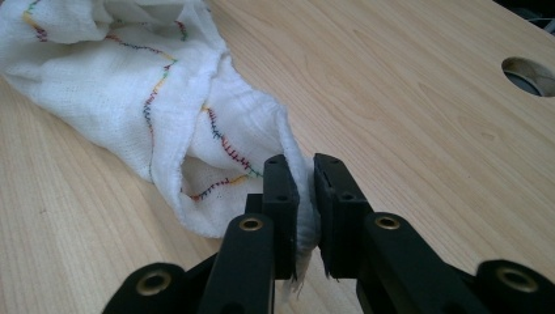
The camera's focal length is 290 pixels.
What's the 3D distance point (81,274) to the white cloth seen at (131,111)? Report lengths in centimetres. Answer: Around 8 cm, point to point.
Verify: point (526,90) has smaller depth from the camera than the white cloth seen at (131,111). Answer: No
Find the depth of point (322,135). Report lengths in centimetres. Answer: About 19 cm.
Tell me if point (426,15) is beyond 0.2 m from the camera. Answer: Yes
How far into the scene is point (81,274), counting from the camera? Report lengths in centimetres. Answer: Close to 13 cm.
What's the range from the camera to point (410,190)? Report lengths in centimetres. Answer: Estimated at 17 cm.
